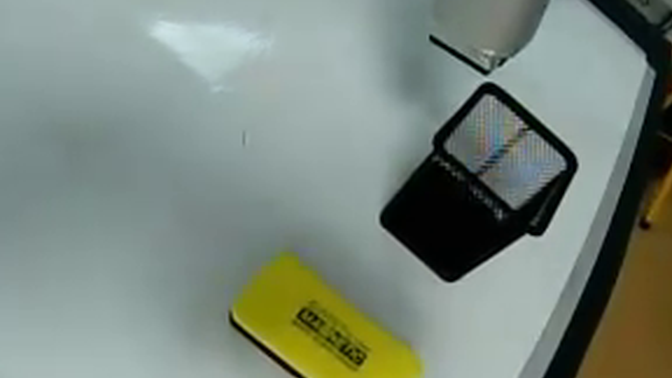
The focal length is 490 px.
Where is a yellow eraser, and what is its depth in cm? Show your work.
Pixel: (288, 311)
Endpoints: (300, 376), (354, 309)
Size in pixels = √((354 - 300)² + (376 - 309)²) = 86 px
True size ≈ 4.9 cm
Depth = focal length · true size / size in pixels = 490 · 4.9 / 86 = 27.9 cm
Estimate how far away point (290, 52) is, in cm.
38.0
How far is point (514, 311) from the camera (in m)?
0.34
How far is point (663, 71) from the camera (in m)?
0.56
